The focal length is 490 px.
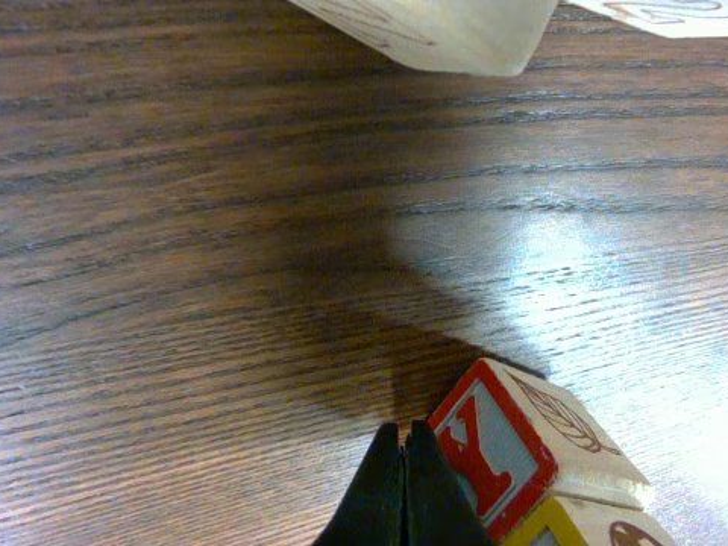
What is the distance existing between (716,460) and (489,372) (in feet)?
0.40

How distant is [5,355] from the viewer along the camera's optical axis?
2.92 inches

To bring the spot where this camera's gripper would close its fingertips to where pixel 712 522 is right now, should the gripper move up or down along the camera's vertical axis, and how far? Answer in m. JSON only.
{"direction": "down", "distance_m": 0.063}

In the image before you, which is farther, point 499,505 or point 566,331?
point 566,331

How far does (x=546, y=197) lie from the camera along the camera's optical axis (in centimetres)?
9.3

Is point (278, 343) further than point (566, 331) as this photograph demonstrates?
No

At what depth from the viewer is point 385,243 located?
8.6 centimetres

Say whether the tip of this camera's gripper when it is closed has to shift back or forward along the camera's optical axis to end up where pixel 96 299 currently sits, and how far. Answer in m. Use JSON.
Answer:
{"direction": "back", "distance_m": 0.020}

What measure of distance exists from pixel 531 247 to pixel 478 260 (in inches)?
0.48

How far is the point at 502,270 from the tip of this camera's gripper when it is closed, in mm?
40

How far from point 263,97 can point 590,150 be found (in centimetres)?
6.2

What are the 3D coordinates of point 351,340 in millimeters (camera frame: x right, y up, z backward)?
(-2, -12, -91)

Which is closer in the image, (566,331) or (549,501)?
(549,501)

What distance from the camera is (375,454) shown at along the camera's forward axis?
0.08 m

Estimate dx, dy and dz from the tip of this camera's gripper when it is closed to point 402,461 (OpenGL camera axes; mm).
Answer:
(-2, 2, 13)

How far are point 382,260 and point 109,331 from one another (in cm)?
4.4

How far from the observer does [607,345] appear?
116 millimetres

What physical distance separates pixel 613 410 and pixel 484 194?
79mm

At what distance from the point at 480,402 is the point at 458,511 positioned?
0.116ft

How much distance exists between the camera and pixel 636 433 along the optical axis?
0.14 m

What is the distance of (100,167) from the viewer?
2.71 inches

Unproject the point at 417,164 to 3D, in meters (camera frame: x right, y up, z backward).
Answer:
(0.009, 0.018, -0.082)

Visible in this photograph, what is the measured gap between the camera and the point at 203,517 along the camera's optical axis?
0.10m

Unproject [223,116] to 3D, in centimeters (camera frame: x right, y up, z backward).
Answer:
(-1.9, 2.2, -7.1)

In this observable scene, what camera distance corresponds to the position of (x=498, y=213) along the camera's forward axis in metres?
0.09
